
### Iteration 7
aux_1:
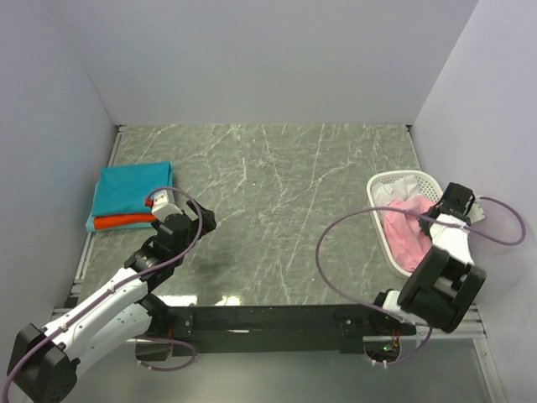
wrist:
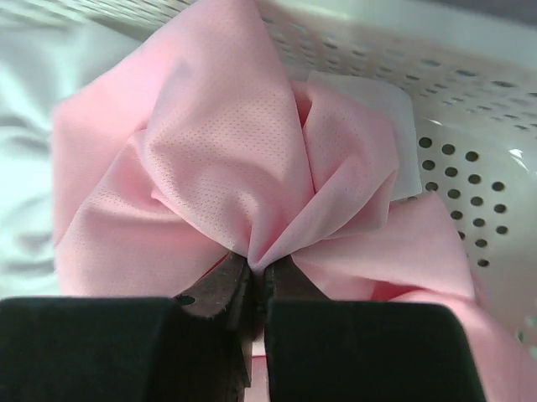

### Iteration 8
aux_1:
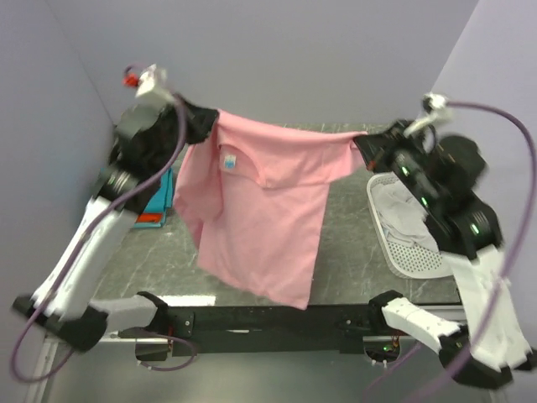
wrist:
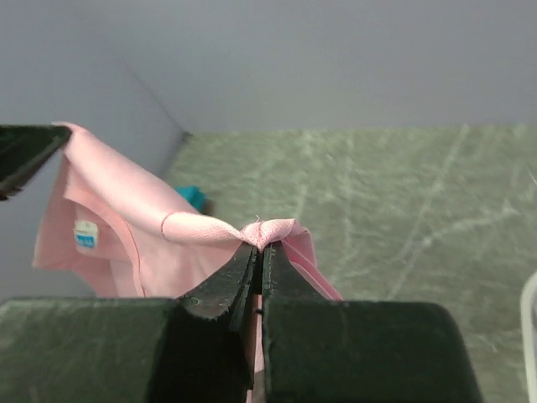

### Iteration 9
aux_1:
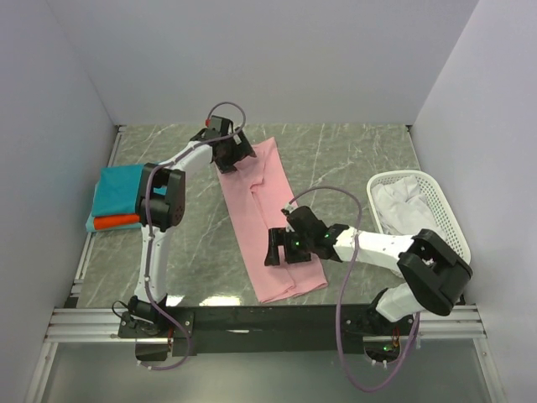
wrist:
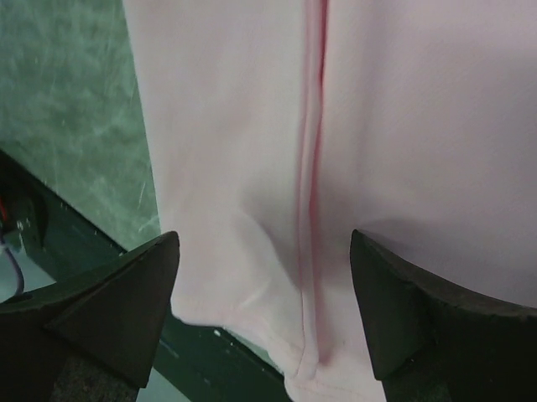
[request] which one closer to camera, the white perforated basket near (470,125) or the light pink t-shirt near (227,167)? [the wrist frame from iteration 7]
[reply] light pink t-shirt
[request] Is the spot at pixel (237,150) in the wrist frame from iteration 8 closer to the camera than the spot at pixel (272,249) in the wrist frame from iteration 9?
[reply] nope
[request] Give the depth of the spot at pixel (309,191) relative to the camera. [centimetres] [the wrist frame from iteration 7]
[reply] 11.7
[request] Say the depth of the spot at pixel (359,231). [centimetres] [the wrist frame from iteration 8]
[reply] 63.6
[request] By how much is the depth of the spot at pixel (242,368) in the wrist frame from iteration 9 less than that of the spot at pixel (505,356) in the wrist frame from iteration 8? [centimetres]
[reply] 20.7
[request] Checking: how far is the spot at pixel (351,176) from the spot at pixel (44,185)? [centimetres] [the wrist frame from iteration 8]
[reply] 70.0
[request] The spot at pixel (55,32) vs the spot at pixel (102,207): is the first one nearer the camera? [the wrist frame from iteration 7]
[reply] nope
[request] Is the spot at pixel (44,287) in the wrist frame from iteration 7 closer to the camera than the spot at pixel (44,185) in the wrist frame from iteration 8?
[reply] yep
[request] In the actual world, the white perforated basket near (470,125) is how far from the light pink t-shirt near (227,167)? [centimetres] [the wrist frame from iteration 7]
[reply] 12.0
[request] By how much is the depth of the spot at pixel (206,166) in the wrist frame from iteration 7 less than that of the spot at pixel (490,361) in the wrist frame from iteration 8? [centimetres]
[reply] 34.1
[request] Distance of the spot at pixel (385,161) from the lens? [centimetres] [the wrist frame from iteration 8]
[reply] 69.6
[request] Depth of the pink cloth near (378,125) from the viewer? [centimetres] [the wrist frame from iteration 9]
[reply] 12.5
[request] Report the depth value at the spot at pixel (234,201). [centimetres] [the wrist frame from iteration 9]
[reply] 17.5
